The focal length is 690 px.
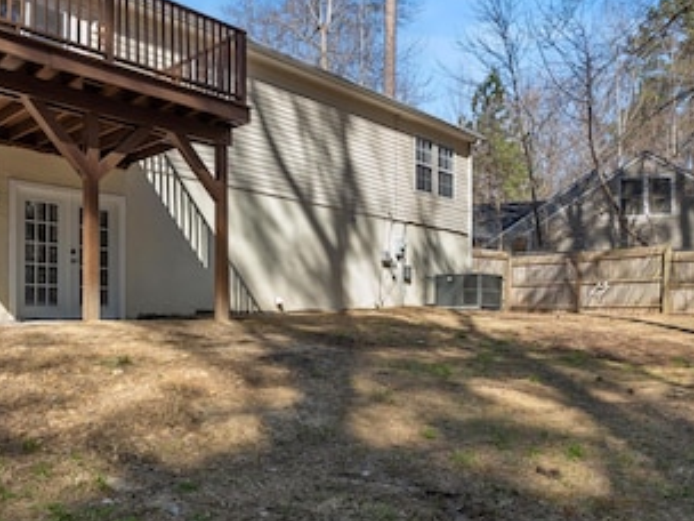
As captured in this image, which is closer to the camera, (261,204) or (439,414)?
(439,414)

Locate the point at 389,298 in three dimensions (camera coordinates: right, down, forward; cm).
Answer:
(88, 88, 1549)

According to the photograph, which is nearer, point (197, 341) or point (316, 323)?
point (197, 341)

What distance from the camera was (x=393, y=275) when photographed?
51.3 feet

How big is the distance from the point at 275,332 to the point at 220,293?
89cm

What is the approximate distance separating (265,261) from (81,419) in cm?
793

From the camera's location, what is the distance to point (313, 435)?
4.68 metres

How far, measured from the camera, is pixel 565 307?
16694 mm

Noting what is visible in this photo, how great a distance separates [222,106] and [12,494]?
6.13 meters

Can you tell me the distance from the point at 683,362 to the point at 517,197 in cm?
3172

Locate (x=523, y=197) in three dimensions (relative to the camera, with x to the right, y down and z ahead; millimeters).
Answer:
(9407, -3228, 39312)

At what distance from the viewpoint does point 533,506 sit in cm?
377

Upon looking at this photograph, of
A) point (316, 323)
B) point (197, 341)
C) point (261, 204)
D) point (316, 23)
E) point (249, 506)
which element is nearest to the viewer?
point (249, 506)

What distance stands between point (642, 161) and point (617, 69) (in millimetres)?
6119

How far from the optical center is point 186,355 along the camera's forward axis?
6412 mm

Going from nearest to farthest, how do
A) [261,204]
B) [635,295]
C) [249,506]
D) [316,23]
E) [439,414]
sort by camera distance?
[249,506], [439,414], [261,204], [635,295], [316,23]

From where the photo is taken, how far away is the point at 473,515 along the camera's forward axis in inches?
141

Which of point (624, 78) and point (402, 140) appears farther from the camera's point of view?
point (624, 78)

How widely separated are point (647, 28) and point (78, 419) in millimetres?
17179

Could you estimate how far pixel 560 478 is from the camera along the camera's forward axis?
422 centimetres

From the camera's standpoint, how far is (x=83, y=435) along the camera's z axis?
4.32 metres

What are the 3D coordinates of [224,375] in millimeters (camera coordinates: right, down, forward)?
(-1063, 1001, 5834)

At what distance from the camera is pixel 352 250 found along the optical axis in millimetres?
14406
